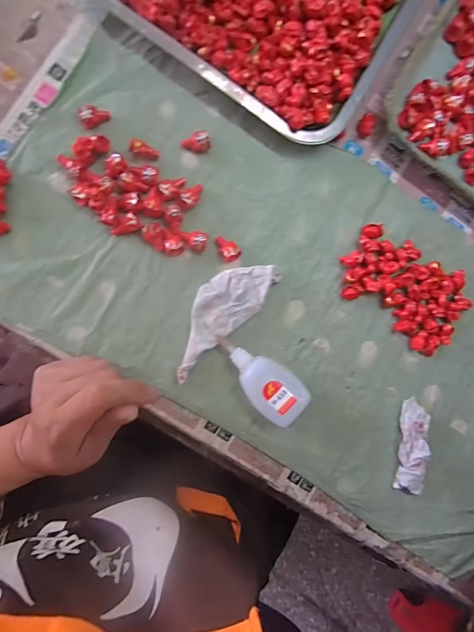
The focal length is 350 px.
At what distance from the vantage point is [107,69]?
0.311 meters

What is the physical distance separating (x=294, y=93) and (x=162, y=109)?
0.119 meters

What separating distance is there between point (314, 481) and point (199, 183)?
0.996ft

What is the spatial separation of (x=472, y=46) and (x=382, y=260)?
0.220m

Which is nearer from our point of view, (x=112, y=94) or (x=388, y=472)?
(x=112, y=94)

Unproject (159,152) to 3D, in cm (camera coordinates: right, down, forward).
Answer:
(-6.9, -14.5, 31.2)

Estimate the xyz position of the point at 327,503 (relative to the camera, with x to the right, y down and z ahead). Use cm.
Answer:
(8.8, 18.3, 34.3)

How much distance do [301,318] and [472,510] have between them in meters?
0.268

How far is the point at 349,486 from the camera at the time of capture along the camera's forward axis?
344 mm

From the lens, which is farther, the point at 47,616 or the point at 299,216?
the point at 299,216

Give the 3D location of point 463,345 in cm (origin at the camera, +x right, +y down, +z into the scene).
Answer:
(23.4, 3.0, 36.3)

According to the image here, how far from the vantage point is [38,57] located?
1.000ft

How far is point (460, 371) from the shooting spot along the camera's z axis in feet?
1.193

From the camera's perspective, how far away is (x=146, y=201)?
0.308m

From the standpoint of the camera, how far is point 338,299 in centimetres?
34.3

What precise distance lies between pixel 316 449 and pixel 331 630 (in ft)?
4.140

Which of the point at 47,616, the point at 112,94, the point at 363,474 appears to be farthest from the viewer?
the point at 363,474

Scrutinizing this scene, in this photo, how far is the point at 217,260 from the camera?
328mm

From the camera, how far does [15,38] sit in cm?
30.1

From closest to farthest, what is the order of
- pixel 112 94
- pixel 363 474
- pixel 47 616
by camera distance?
pixel 47 616 < pixel 112 94 < pixel 363 474

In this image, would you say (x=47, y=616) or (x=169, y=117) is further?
(x=169, y=117)

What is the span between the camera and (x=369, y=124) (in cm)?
33.9

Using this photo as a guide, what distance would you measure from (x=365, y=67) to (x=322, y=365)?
280mm
